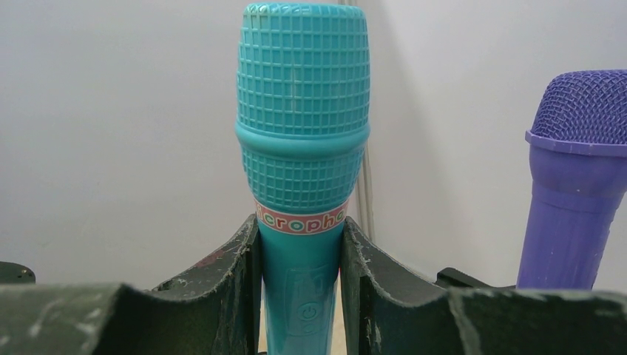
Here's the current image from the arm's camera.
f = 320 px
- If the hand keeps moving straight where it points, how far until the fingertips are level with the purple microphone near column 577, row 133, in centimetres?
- 3.0cm.
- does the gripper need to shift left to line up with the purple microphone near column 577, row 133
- No.
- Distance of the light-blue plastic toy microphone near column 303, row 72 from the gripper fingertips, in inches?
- 3.2in.
